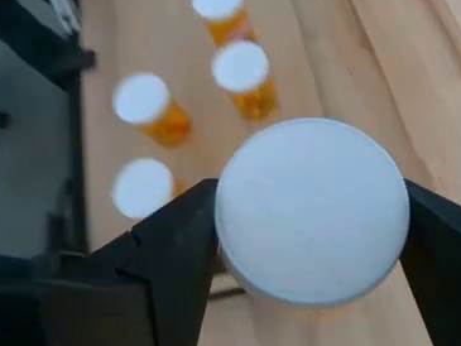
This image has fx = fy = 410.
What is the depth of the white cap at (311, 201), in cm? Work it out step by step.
Real span ~ 4.2 cm
Opposite edges: (311, 119), (311, 306)
Span in the image = 306 - 119 = 187 px
Depth = focal length * real span / span in the image = 410 * 4.2 / 187 = 9.2 cm
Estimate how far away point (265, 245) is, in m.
0.090
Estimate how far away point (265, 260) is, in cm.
8.9
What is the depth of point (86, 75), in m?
0.497
